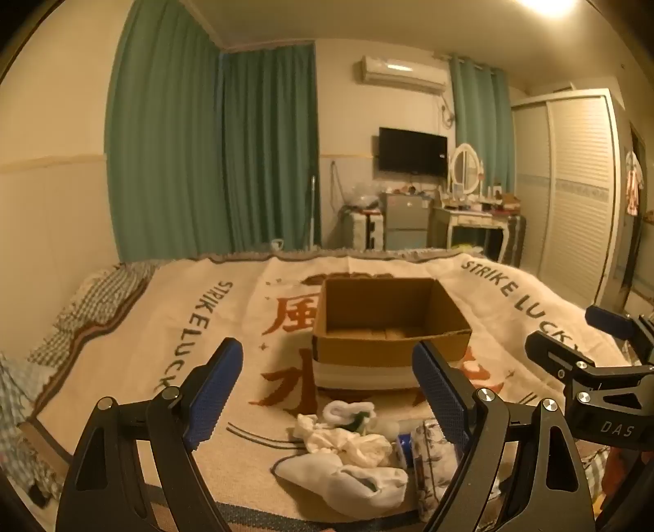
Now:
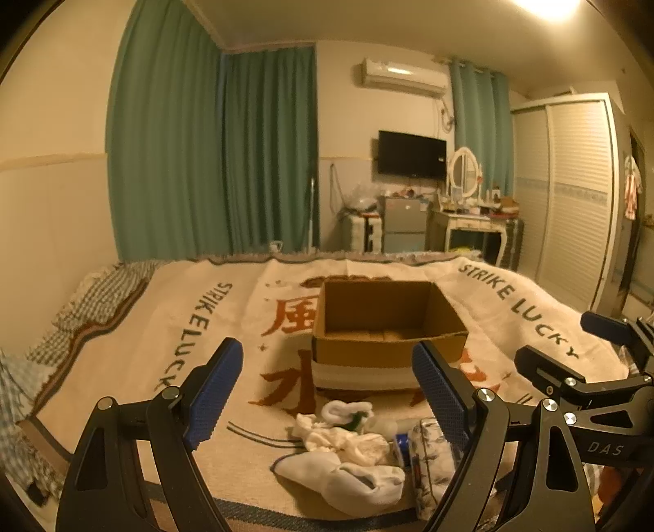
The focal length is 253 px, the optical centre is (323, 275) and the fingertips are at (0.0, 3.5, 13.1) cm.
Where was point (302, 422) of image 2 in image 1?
[303, 422]
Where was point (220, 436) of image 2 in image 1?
[219, 437]
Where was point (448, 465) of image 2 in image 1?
[451, 466]
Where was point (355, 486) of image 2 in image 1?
[356, 489]
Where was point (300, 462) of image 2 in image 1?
[301, 464]
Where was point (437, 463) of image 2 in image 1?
[441, 465]
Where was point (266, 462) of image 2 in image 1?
[266, 464]
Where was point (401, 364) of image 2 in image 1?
[403, 363]
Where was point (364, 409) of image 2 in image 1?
[366, 410]
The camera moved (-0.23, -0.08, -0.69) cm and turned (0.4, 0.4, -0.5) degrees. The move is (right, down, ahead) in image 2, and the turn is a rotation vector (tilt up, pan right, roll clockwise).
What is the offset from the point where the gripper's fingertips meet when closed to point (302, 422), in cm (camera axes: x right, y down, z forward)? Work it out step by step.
Match in image 1: (303, 422)
Lens distortion: too large to triangulate
Estimated depth: about 27.8 cm
Right of the camera: about -2.7 cm
Down from the camera: about 18.4 cm
From the fingertips = (right, down, depth) - fingertips = (-2.7, 18.4, 27.8) - (0.0, 3.5, 13.1) = (-2.7, 14.9, 14.7) cm
Between the fingers? no
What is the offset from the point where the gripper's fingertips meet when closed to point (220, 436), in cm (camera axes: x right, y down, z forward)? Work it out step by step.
Match in image 1: (219, 437)
Lens distortion: too large to triangulate
Estimated depth: about 23.4 cm
Right of the camera: about -12.2 cm
Down from the camera: about 18.9 cm
From the fingertips = (right, down, depth) - fingertips = (-12.2, 18.9, 23.4) - (0.0, 3.5, 13.1) = (-12.2, 15.4, 10.3) cm
Between the fingers? no
